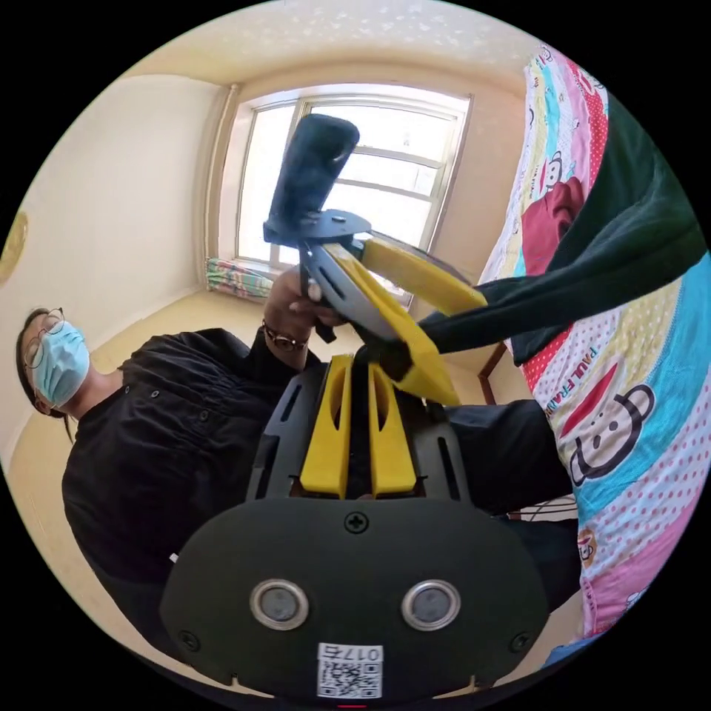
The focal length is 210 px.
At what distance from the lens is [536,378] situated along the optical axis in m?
0.481

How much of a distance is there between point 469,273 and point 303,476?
5.906 feet

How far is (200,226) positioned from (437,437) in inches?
120.78

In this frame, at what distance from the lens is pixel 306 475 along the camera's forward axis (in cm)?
6.1

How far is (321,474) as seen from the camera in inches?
2.44

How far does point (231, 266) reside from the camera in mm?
1999

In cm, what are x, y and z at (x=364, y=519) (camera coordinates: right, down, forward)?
(0.2, 4.1, 4.5)

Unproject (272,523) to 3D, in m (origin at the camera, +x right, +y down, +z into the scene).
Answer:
(-0.022, 0.042, 0.042)

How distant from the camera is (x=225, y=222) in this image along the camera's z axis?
6.074 feet

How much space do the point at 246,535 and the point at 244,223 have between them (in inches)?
115.67

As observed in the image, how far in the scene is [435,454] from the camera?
67 mm

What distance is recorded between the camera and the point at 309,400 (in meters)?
0.088

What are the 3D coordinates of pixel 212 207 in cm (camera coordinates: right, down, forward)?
(-165.8, -178.5, 166.0)

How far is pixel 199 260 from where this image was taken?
202.6cm

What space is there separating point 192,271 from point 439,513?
10.360ft

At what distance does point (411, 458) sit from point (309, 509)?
1.49 inches

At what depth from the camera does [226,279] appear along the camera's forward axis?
6.870ft
